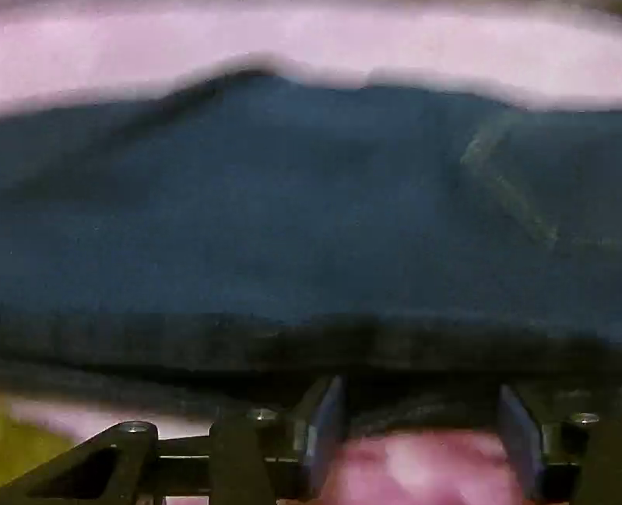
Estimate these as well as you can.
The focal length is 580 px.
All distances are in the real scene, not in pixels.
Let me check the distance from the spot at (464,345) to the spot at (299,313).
Roughly 1.6 inches.
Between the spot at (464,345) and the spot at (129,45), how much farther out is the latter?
Roughly 14.2 inches.
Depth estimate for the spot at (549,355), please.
Roughly 5.2 inches.
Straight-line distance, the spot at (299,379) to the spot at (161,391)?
Roughly 1.5 inches.
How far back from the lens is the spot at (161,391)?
Roughly 5.6 inches.
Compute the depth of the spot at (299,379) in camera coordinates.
Roughly 5.3 inches.
